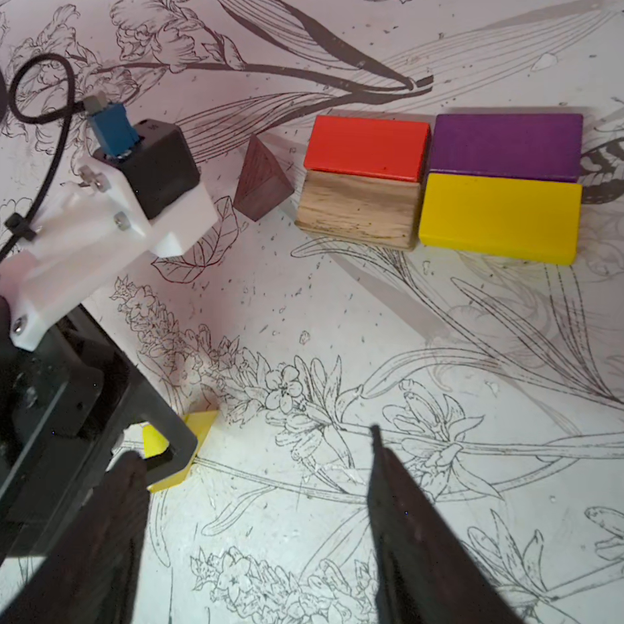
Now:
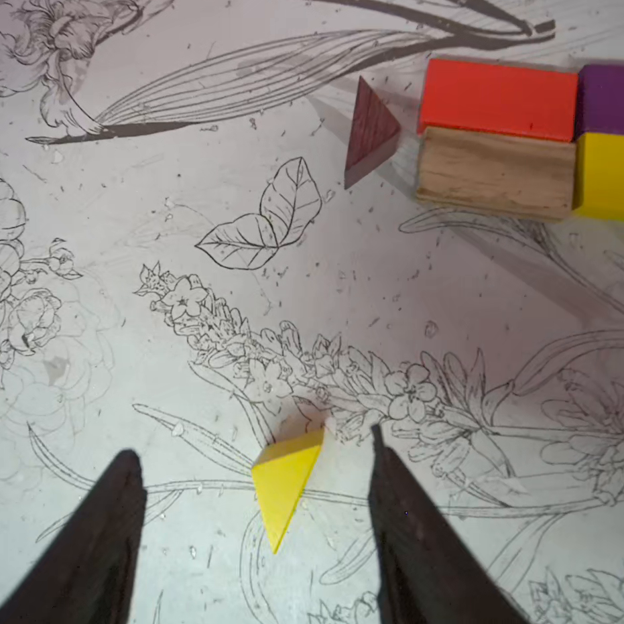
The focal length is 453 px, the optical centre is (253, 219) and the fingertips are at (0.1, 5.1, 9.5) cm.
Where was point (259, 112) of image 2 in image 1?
[204, 161]
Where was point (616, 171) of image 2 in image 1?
[451, 206]
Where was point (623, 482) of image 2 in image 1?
[443, 485]
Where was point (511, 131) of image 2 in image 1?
[369, 173]
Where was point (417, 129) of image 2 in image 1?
[304, 173]
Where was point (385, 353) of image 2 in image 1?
[269, 355]
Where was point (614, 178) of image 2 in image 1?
[449, 213]
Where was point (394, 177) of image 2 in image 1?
[292, 212]
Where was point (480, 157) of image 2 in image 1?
[342, 195]
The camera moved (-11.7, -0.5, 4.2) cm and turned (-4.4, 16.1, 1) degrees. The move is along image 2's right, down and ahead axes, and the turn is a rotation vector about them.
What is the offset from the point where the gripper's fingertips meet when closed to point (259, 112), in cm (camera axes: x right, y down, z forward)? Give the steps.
In image 1: (204, 161)
Lens distortion: small
Corrected for the turn = (204, 161) rotated by (4.4, -16.1, -1) degrees = (64, 121)
Parallax in x = 64 − 259 = -195 px
Pixels from centre = 64 − 253 = -189 px
Depth = (focal length × move right − pixels from centre × move ahead) ÷ parallax = (453 × (-11.7) − (-189) × 4.2) ÷ (-195) = (-5300.1 − (-793.8)) ÷ (-195) = -4506.3 ÷ (-195) = 23.1 cm
Right of the camera ≈ 0.3 cm
Down from the camera ≈ -5.1 cm
From the fingertips = (right, down, depth) − fingertips = (0.3, -5.1, 23.1) − (0.1, 5.1, 9.5) = (0.2, -10.2, 13.6) cm
Between the fingers? no
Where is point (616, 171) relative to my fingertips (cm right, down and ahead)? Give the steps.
In image 1: (451, 206)
Lens distortion: small
Corrected for the turn = (451, 206) rotated by (4.4, -16.1, -1) degrees = (313, 171)
Parallax in x = 313 − 616 = -303 px
Pixels from centre = 313 − 253 = 60 px
Depth = (focal length × move right − pixels from centre × move ahead) ÷ parallax = (453 × (-11.7) − 60 × 4.2) ÷ (-303) = (-5300.1 − 252) ÷ (-303) = -5552.1 ÷ (-303) = 18.3 cm
Right of the camera = (x − centre x) × depth ÷ focal length = (616 − 253) × 18.3 ÷ 453 = 14.7 cm
Down from the camera = (y − centre y) × depth ÷ focal length = (171 − 219) × 18.3 ÷ 453 = -1.9 cm
From the fingertips = (right, down, depth) − fingertips = (14.7, -1.9, 18.3) − (0.1, 5.1, 9.5) = (14.6, -7.0, 8.8) cm
Between the fingers? no
